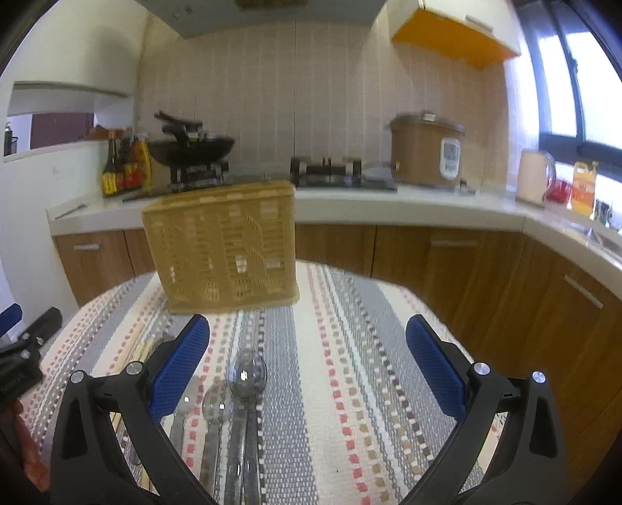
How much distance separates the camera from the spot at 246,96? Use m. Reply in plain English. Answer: The z-distance from the camera to the spot at 246,96 is 0.848 meters.
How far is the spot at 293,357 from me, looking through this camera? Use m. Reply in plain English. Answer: The distance from the camera to the spot at 293,357 is 0.229 meters.
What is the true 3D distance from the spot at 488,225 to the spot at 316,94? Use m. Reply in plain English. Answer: The distance of the spot at 488,225 from the spot at 316,94 is about 0.829 meters.
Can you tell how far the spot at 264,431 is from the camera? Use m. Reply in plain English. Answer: The depth of the spot at 264,431 is 0.151 meters.
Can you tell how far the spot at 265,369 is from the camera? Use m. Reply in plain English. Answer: Measured from the camera, the spot at 265,369 is 0.212 meters away.
